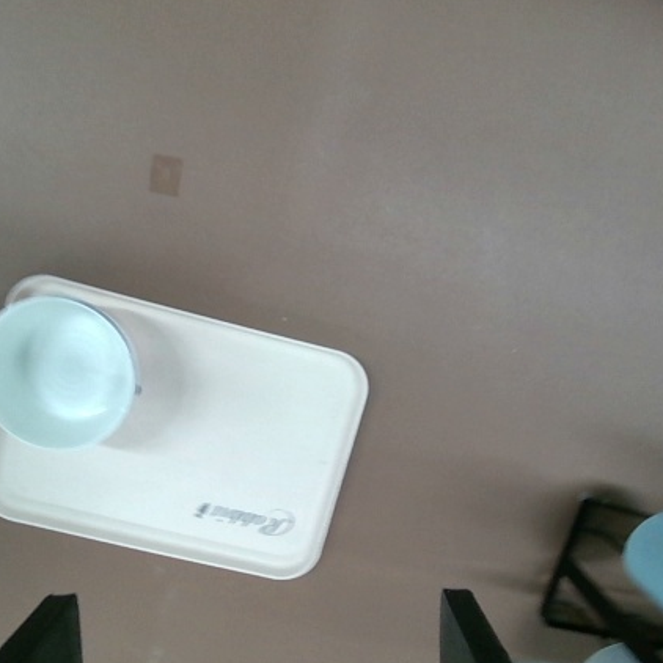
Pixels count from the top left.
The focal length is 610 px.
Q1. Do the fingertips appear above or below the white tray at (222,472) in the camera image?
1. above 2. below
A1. 2.

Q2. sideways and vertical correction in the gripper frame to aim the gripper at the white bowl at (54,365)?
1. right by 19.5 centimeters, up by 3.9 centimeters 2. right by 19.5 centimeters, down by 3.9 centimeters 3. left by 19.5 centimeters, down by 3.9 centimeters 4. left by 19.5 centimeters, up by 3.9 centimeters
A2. 4.

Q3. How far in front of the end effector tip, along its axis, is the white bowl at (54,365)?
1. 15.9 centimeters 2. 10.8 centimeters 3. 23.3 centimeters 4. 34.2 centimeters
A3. 4.

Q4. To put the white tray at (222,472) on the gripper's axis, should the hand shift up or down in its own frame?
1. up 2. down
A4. 2.

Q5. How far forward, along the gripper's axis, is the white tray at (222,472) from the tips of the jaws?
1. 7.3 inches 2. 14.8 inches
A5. 2.

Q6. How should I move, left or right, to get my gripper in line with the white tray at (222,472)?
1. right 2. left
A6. 2.

